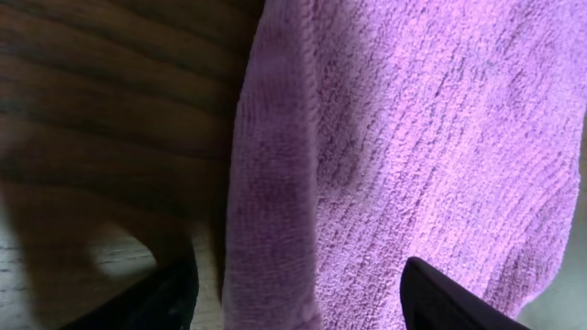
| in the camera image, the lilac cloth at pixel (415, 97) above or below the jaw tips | Above |
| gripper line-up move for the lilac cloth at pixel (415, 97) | Right by 5.4 centimeters / up by 4.1 centimeters |
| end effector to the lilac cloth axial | 6.2 centimeters |
